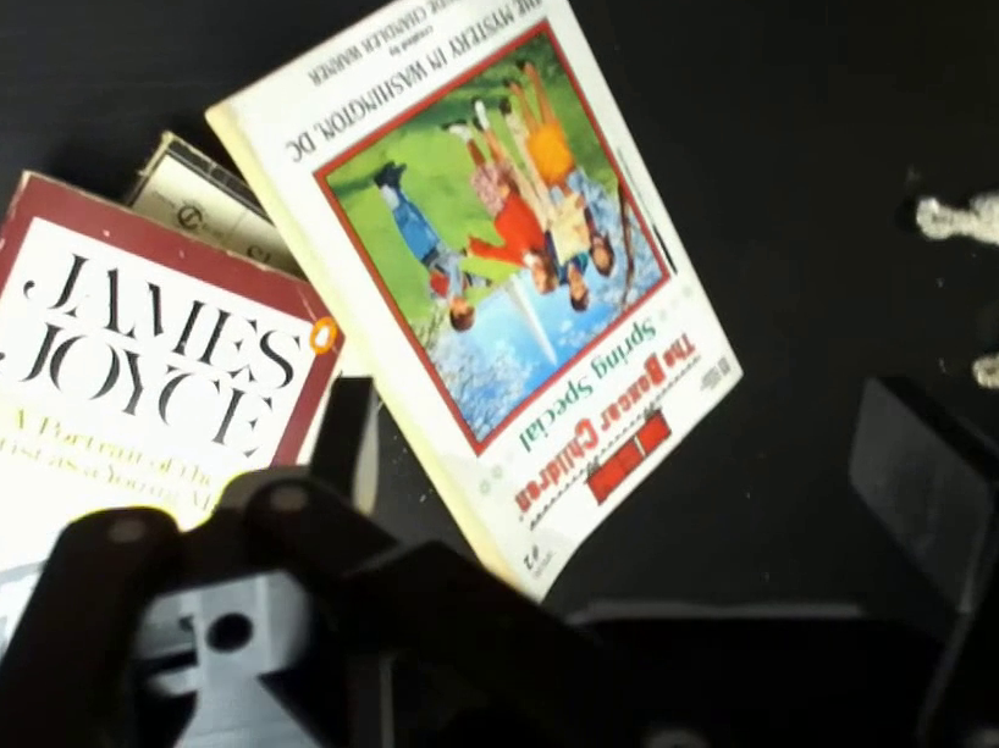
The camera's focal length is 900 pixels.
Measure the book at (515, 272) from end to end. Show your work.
True size ≈ 19.4 cm
Opposite edges: (366, 17), (639, 482)
Size in the image = √((639 − 366)² + (482 − 17)²) = 539 px
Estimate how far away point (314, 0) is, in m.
0.29
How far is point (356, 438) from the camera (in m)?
0.13
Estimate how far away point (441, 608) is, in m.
0.09
